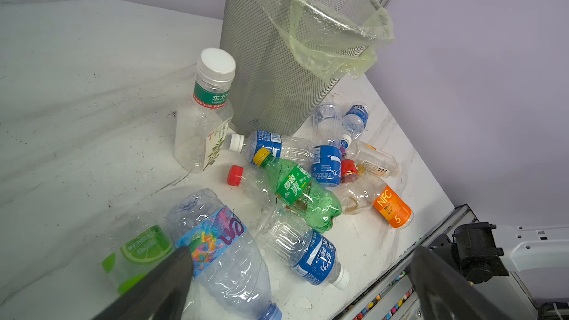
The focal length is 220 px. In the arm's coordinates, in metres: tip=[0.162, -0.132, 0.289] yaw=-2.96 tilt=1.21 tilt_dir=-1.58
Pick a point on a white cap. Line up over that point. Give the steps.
White cap: pixel (216, 66)
Where the gripper would land: (203, 310)
Offset right in the image ≈ -0.069 m (measured in the arm's xy plane; from this camera angle, the point appears right of the landing spot)
Offset up in the image ≈ 0.188 m
Image right, in the arm's axes = (cos(yaw), sin(yaw)) = (cos(-2.96), sin(-2.96)) = (-0.984, -0.181)
Image up, in the arm's axes = (-sin(yaw), cos(yaw)) = (0.181, -0.984)
Move = offset right · image right + offset up · image up = -0.069 · (-0.984, -0.181) + 0.188 · (0.181, -0.984) = (0.102, -0.173) m
Target = tip + move = (0.162, -0.132) + (0.102, -0.173) = (0.264, -0.305) m
Distance to move = √(0.102² + (-0.173)²) = 0.201 m
Lined up before the move (within 0.02 m)? 0.201 ≥ 0.02, so no
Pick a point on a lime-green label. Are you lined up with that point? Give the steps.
Lime-green label: pixel (289, 190)
Where the gripper would land: (203, 310)
Offset right in the image ≈ 0.075 m
Offset up in the image ≈ 0.135 m
Image right, in the arm's axes = (cos(yaw), sin(yaw)) = (cos(-2.96), sin(-2.96)) = (-0.984, -0.181)
Image up, in the arm's axes = (-sin(yaw), cos(yaw)) = (0.181, -0.984)
Move = offset right · image right + offset up · image up = 0.075 · (-0.984, -0.181) + 0.135 · (0.181, -0.984) = (-0.049, -0.146) m
Target = tip + move = (0.162, -0.132) + (-0.049, -0.146) = (0.113, -0.278) m
Distance to move = √((-0.049)² + (-0.146)²) = 0.154 m
Lined up (within 0.02 m)? 0.154 ≥ 0.02, so no
